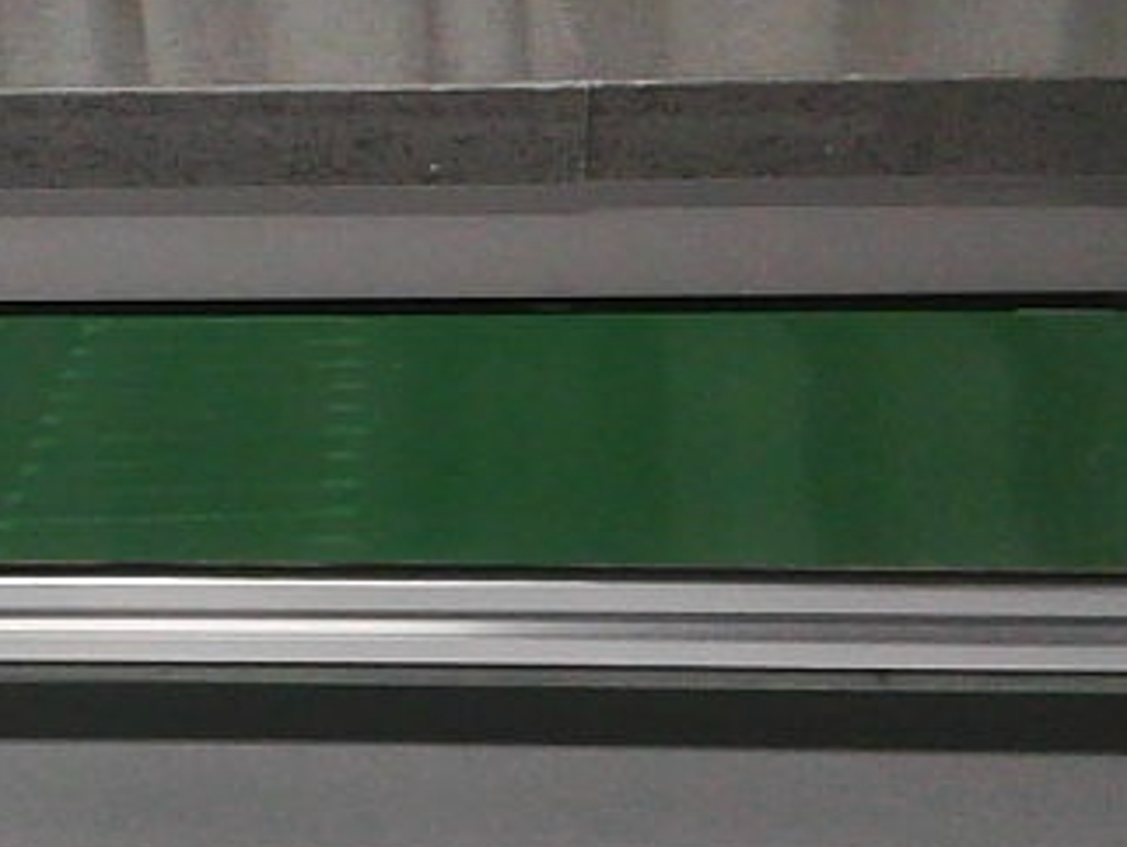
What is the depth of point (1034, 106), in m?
0.638
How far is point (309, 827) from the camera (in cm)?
38.8
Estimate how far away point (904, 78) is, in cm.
63.8
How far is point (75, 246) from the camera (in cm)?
69.2
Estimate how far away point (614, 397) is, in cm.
43.0
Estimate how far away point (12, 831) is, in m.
0.387
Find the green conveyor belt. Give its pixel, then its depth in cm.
(988, 442), 40.4 cm
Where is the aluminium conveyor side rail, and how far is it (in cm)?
(82, 624), 36.7 cm
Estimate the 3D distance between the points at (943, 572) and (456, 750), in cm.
12.2
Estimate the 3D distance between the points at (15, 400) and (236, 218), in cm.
26.7
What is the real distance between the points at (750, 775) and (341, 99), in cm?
33.7
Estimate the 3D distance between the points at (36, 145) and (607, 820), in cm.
37.9
